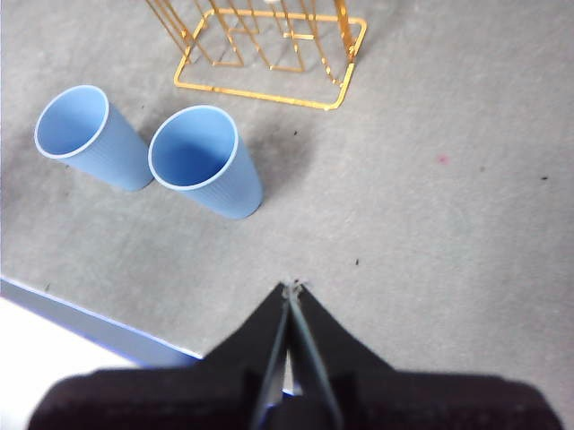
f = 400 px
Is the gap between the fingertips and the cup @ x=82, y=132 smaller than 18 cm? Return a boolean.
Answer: false
